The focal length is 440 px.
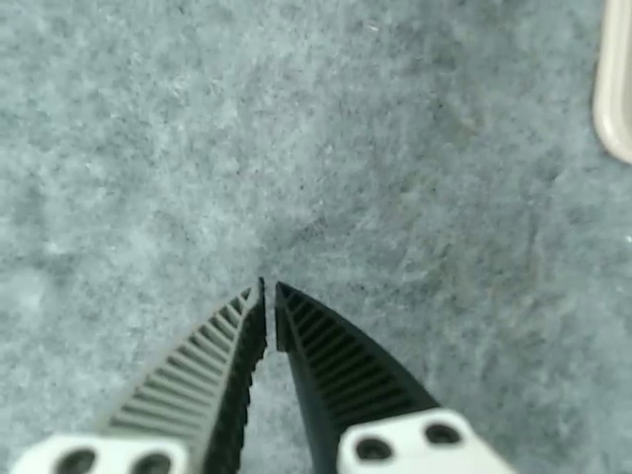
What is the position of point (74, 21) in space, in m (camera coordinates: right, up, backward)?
(-0.063, 0.057, -0.117)

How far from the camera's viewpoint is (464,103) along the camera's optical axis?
126 millimetres

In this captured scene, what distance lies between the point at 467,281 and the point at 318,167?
55 mm

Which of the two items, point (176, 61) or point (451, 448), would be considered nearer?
point (451, 448)

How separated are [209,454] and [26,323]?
8.4 cm

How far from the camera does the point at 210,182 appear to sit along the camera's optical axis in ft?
0.41

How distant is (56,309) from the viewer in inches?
4.95

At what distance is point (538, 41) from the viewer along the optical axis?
125mm

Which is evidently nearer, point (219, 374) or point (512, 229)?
point (219, 374)

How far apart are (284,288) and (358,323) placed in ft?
0.09

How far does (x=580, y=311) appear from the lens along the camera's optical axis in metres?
0.14

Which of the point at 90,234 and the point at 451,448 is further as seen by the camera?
the point at 90,234

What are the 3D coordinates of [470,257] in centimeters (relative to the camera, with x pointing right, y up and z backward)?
(4.5, -0.5, -13.0)

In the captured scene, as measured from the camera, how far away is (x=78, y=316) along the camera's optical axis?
126mm

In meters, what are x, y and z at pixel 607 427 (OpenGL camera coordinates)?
(0.092, -0.059, -0.140)

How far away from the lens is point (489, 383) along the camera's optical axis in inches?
5.34

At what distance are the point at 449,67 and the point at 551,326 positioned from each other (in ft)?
0.27

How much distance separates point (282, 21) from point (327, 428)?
101mm

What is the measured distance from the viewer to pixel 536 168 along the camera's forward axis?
129mm

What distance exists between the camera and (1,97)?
4.65 inches
